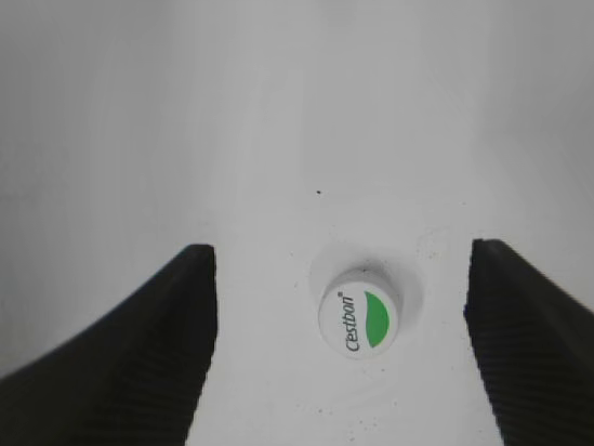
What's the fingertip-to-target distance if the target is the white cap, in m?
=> Around 0.083 meters
